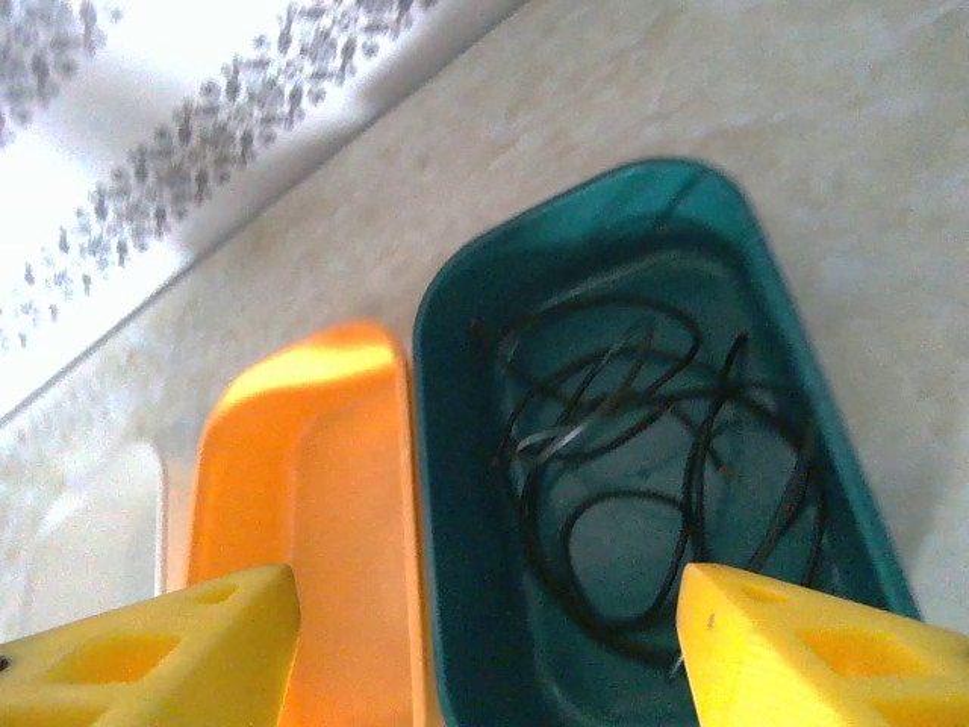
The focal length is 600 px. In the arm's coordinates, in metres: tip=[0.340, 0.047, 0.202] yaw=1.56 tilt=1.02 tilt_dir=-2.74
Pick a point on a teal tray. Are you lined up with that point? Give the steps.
Teal tray: at (454, 500)
Spot straight below the gripper: (741, 626)
Error right in the image ≈ -0.106 m
Error up in the image ≈ 0.055 m
Image right, in the arm's axes = (cos(yaw), sin(yaw)) = (cos(1.56), sin(1.56)) = (0.011, 1.000)
Image up, in the arm's axes = (-sin(yaw), cos(yaw)) = (-1.000, 0.011)
Move = error right × image right + error up × image up = -0.106 × (0.011, 1.000) + 0.055 × (-1.000, 0.011) = (-0.056, -0.105) m
Goal = tip + move = (0.340, 0.047) + (-0.056, -0.105) = (0.284, -0.058) m
Distance to move = √((-0.056)² + (-0.105)²) = 0.119 m
Lined up (within 0.02 m)? 0.119 ≥ 0.02, so no
